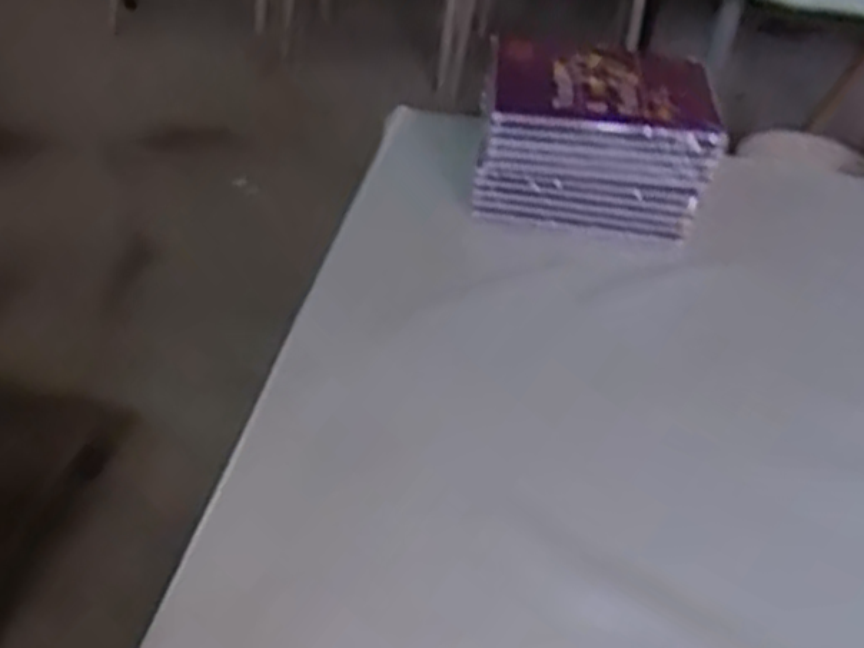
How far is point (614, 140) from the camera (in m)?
0.848
